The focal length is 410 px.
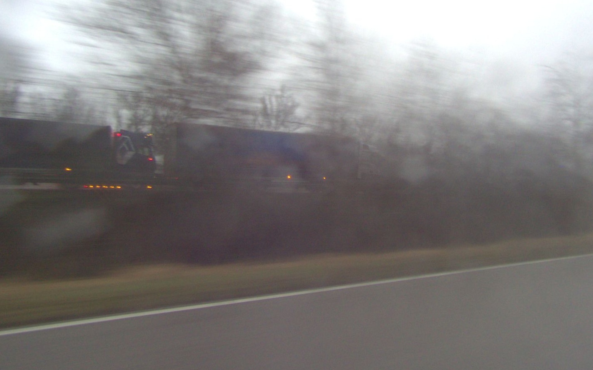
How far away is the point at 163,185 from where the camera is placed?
11.2m

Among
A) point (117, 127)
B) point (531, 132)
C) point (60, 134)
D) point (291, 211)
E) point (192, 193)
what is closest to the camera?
point (60, 134)

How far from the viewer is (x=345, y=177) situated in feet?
43.2

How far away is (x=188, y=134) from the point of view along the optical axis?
37.9 ft

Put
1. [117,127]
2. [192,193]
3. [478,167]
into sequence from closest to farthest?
[192,193] < [117,127] < [478,167]

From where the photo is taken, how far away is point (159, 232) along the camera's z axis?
9.70m

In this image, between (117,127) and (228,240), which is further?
(117,127)

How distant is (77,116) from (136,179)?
224cm

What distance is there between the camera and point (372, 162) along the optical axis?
12756 millimetres

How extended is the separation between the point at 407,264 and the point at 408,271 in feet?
2.82

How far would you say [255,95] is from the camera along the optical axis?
1104cm

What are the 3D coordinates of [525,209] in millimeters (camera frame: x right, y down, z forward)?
(9804, 1024, 17845)

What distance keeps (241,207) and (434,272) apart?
16.2 feet

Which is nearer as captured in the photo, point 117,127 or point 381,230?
point 381,230

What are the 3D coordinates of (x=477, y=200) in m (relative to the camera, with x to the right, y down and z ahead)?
(6.97, 0.58, 16.02)

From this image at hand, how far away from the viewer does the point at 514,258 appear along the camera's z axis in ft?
29.6

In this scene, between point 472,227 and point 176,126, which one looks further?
point 472,227

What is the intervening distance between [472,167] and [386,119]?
16.3 feet

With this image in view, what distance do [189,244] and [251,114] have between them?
3.64 metres

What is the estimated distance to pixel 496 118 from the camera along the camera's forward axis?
55.1ft

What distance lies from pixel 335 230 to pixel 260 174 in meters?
2.66

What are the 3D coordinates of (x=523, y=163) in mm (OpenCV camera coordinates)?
(9887, -927, 18187)

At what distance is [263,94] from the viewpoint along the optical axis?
11.1 m
